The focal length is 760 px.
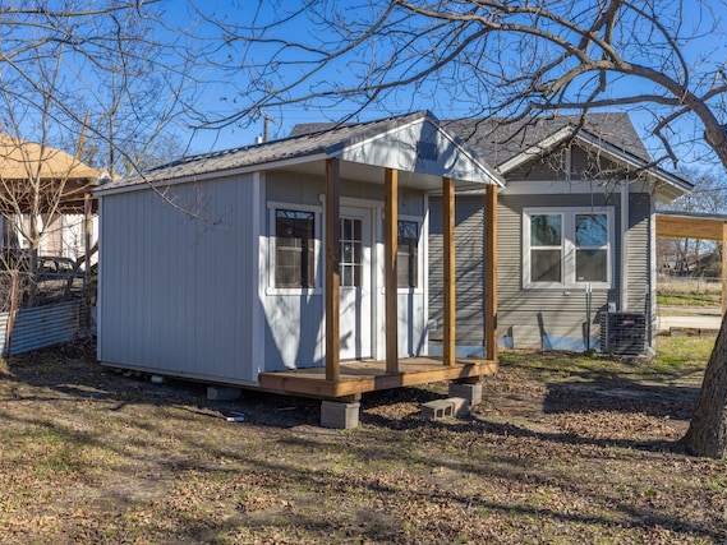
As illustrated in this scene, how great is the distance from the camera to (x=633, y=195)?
13.7 meters

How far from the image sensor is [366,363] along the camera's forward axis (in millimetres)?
9359

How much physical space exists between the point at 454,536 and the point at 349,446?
97.9 inches

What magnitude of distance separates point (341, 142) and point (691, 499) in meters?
4.54

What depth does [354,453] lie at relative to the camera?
21.9 feet

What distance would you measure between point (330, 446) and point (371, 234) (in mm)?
3584

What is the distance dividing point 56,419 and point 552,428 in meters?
4.99

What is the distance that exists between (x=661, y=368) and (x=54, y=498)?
33.3 ft

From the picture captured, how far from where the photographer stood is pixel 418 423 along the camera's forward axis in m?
8.07

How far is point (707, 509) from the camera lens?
5.11 meters

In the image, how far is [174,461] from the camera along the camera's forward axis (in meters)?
6.26

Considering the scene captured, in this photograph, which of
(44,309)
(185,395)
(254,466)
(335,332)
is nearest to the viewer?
(254,466)

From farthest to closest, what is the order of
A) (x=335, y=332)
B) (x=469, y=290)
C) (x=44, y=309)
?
1. (x=469, y=290)
2. (x=44, y=309)
3. (x=335, y=332)

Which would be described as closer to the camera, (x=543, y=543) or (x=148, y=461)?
(x=543, y=543)

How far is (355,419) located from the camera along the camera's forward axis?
7.76 meters

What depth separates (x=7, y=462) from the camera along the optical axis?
5.87m

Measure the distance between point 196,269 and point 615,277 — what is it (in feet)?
26.5

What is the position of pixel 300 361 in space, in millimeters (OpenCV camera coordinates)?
(-726, 1038, 8784)

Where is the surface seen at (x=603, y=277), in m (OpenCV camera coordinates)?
(4.40, 0.09, 13.83)

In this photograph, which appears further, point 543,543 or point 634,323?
point 634,323

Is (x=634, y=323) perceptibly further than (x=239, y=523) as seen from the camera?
Yes

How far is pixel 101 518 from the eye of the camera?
15.7 feet

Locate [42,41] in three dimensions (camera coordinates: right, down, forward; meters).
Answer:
(-2.36, -1.71, 5.59)
